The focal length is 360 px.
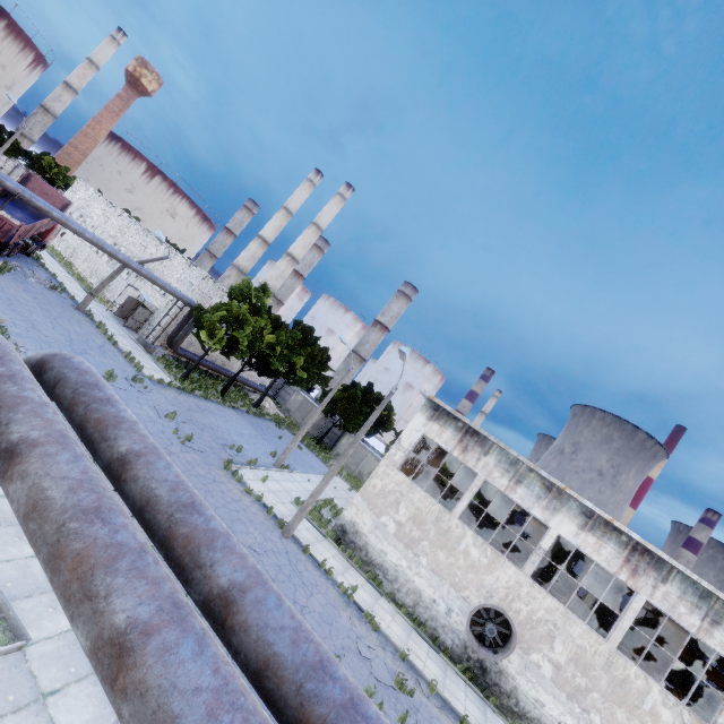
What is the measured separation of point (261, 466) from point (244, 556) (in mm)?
21362

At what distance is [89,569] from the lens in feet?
7.98

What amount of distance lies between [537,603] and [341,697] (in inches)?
747

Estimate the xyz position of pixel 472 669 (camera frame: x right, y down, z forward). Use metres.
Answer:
(5.22, 14.53, 17.12)

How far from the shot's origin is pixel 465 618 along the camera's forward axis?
58.4ft

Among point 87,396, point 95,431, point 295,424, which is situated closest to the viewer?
point 95,431

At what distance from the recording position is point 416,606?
18547 mm

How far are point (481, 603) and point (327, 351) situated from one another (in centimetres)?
2566

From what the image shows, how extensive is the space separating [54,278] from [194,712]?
123 ft

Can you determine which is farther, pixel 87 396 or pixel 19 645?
pixel 19 645

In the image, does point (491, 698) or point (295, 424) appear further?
point (295, 424)

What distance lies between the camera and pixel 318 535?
19906 mm

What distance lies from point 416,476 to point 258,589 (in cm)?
3344

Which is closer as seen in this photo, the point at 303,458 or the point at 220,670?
the point at 220,670

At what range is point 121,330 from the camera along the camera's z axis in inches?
1160

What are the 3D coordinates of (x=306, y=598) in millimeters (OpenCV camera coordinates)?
(-2141, 9063, 13844)

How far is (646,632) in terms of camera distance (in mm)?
27203

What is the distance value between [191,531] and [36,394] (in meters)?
2.00

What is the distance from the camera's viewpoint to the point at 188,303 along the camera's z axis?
29.6 m

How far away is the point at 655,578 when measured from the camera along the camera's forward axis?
16312 millimetres

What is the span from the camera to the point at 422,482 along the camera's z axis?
37.6 meters

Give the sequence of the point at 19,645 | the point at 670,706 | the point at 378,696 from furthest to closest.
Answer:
the point at 670,706 → the point at 378,696 → the point at 19,645

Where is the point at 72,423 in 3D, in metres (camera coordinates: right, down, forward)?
(-3.42, 0.73, 4.29)
